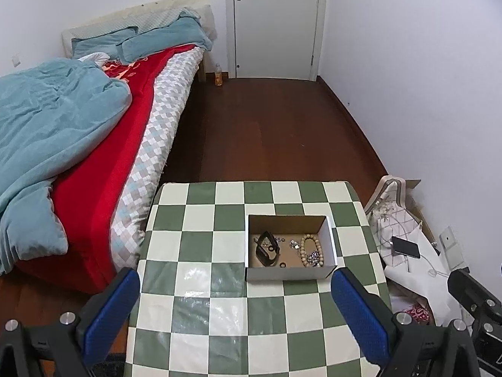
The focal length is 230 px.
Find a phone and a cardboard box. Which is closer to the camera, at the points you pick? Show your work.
Phone: at (401, 246), depth ≈ 74.1 cm
Cardboard box: at (291, 227), depth ≈ 51.9 cm
Depths: 51.9 < 74.1
Answer: cardboard box
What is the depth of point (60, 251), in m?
0.456
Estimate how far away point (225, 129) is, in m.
1.589
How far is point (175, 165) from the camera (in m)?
1.358
